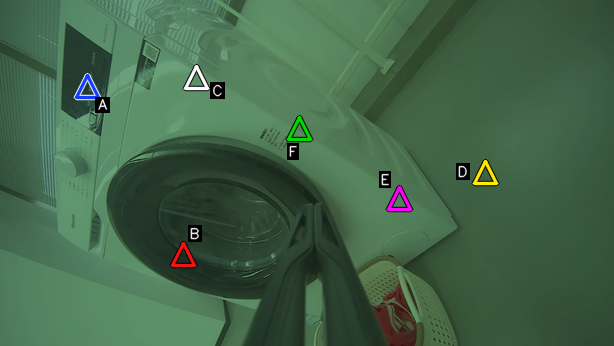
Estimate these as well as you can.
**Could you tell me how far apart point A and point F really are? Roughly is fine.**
14 inches.

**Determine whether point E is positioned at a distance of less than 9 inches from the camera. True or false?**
False.

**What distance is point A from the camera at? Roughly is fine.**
14 inches.

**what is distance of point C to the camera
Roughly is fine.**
14 inches.

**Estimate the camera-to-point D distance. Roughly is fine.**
22 inches.

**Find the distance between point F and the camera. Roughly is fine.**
16 inches.

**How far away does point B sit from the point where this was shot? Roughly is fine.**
23 inches.

